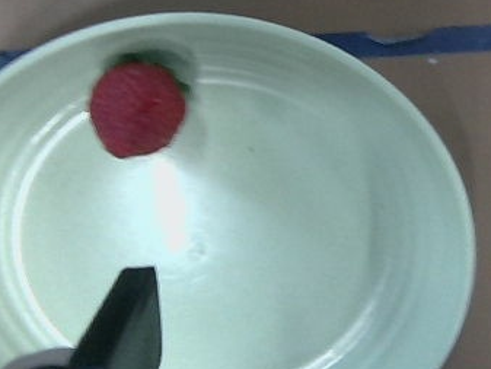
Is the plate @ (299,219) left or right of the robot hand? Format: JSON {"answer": "left"}
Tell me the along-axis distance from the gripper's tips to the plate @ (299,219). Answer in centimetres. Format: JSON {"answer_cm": 9.1}
